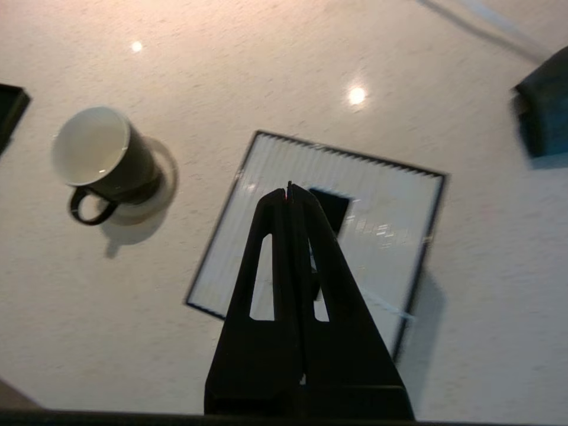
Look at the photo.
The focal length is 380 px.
* **the spot at (500, 79) depth value:** 0.42 meters
* **the spot at (506, 21) / the spot at (30, 250) distance:** 0.63 meters
* **depth of the spot at (189, 137):** 0.47 meters
* **the spot at (432, 390)–the spot at (189, 137) distance:** 0.37 meters
* **farther one between the spot at (30, 250) and the spot at (432, 390):** the spot at (30, 250)
* **depth of the spot at (506, 21):** 0.44 meters
